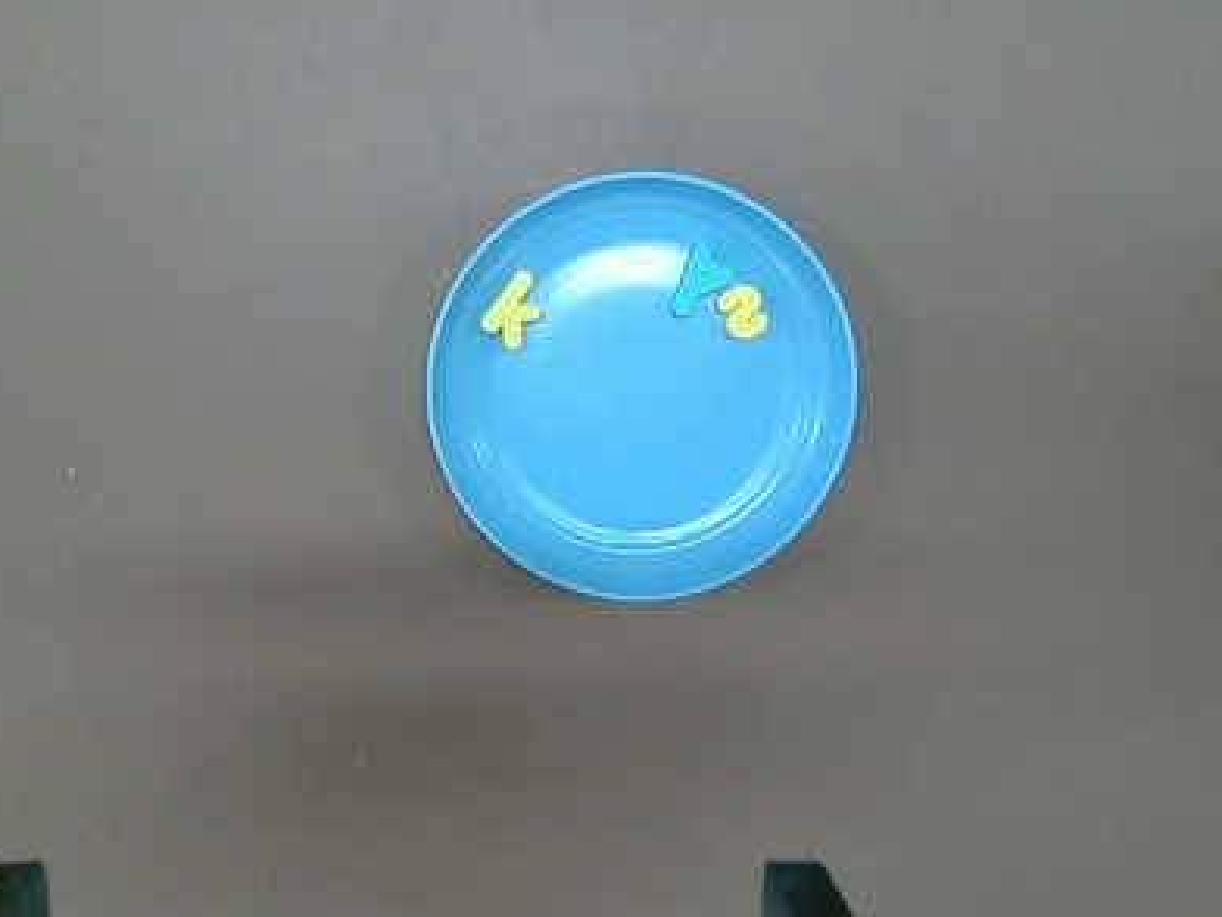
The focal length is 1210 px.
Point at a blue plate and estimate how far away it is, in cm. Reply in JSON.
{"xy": [640, 354], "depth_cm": 56.6}
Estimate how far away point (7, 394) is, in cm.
58.0
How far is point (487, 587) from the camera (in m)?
0.588
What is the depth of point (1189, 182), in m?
0.562
